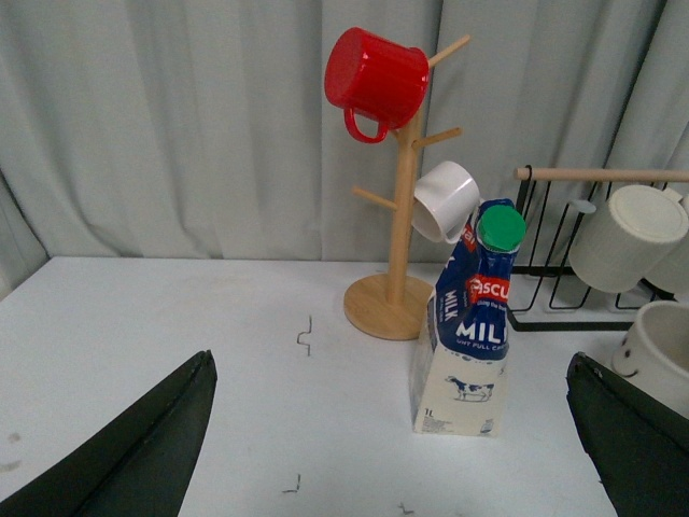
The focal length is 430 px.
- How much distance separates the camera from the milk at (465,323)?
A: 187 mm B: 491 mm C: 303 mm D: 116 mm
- C
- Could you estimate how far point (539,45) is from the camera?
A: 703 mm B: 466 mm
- B
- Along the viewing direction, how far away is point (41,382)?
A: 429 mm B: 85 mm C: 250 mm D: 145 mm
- A
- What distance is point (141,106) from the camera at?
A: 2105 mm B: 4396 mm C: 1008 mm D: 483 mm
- D
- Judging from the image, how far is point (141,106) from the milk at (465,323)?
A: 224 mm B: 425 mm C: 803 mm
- B
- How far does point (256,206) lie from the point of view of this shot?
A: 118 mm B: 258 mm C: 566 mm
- C
